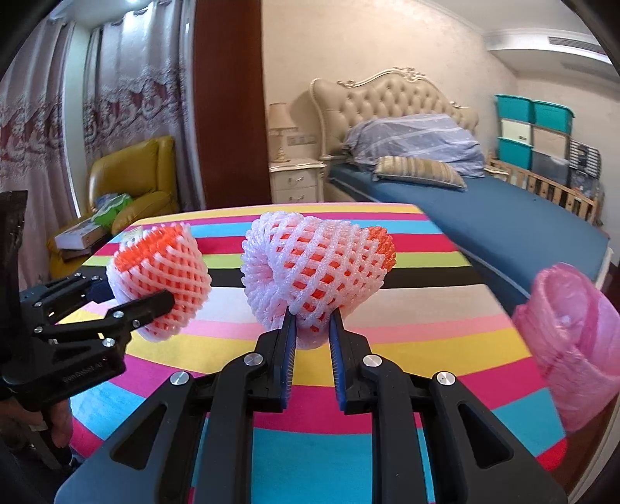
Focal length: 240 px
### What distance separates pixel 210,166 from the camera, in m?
0.783 m

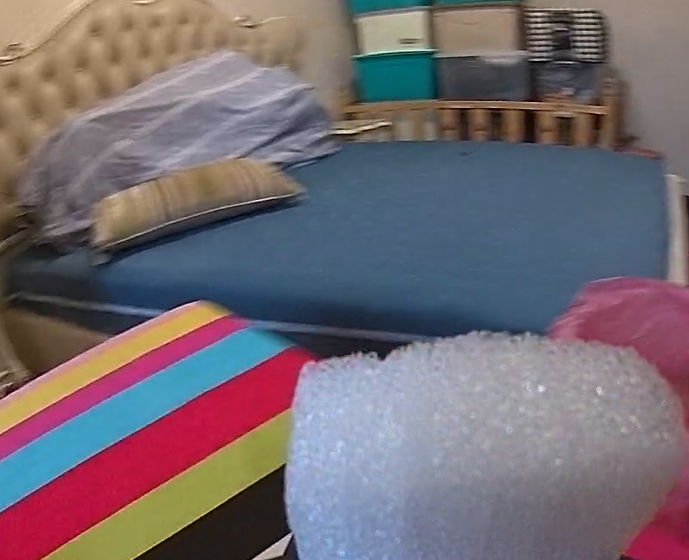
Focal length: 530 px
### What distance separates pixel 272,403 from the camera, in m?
0.346 m

